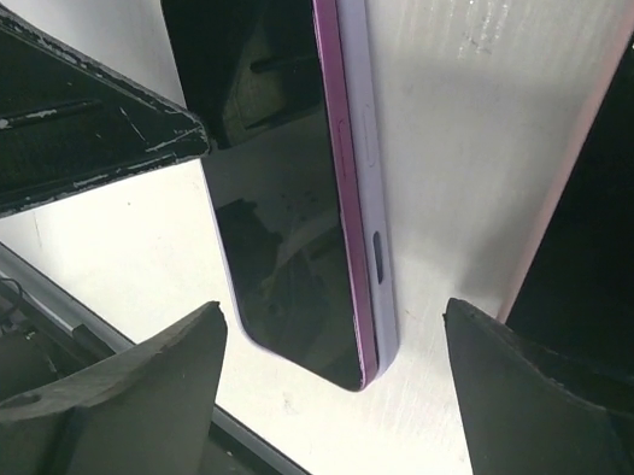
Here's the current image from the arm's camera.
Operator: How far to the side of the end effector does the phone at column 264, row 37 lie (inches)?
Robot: 0.8 in left
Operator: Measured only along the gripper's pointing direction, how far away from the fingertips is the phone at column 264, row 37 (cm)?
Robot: 5.5 cm
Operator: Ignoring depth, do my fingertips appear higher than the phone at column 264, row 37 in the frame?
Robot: no
